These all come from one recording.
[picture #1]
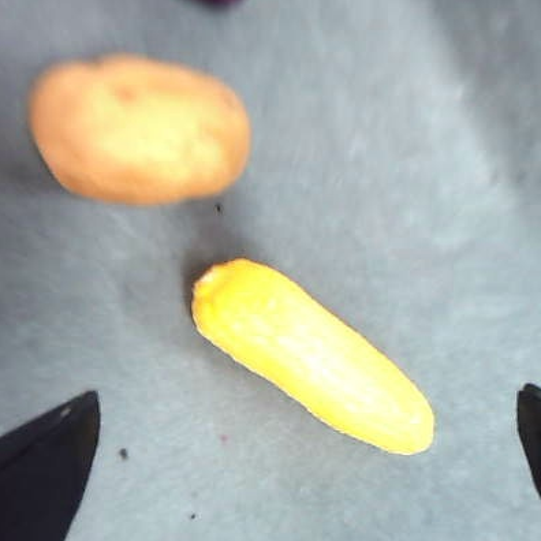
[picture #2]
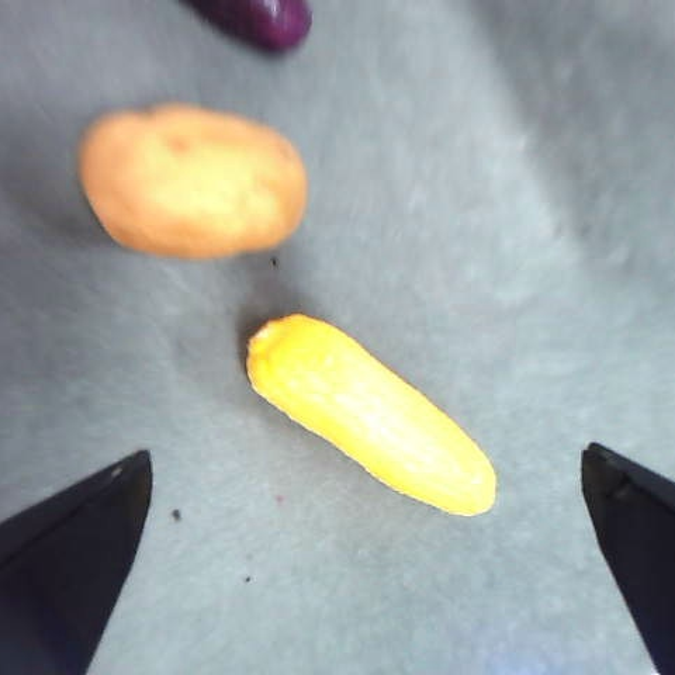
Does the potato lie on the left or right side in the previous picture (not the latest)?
left
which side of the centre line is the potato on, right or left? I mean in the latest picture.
left
